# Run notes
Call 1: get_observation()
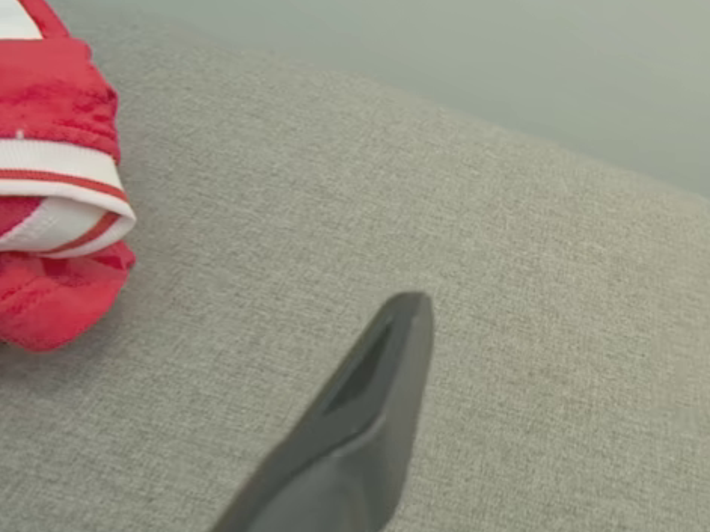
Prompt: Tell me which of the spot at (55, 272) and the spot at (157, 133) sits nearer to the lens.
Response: spot at (55, 272)

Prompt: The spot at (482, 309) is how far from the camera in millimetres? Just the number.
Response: 281

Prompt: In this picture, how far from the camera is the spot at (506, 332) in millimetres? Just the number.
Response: 273

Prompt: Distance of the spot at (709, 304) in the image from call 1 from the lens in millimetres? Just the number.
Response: 309

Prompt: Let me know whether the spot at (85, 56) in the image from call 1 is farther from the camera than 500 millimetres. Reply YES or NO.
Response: NO.

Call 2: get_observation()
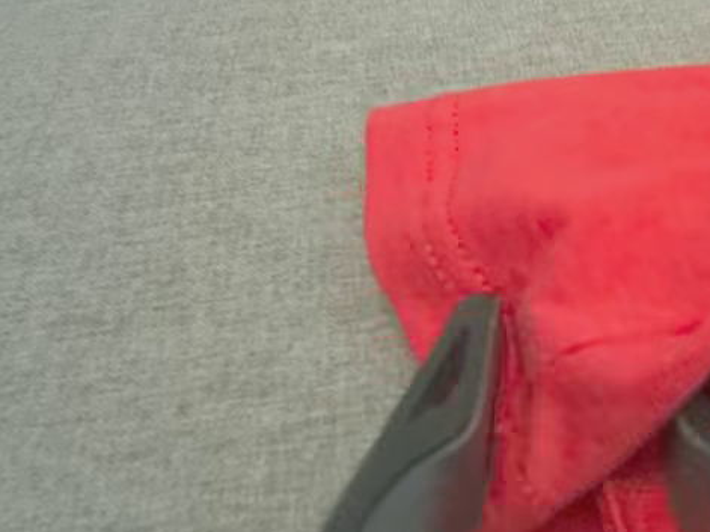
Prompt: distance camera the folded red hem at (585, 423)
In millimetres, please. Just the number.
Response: 83

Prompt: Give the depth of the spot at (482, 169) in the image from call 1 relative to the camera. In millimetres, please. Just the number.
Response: 374

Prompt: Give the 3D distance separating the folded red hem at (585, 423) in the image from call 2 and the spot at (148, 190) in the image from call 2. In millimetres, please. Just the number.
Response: 110

